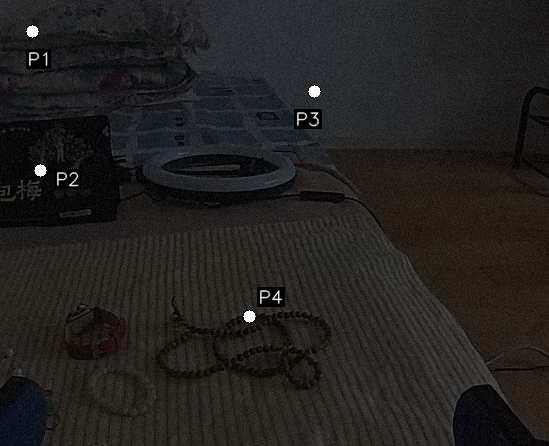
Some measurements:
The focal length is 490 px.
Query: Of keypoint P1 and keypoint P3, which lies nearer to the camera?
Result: Keypoint P1, I think.
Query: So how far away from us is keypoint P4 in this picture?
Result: About 19.0 inches from the camera.
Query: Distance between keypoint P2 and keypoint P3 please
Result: I get 57.8 inches.
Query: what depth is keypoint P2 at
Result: Around 25.1 inches.
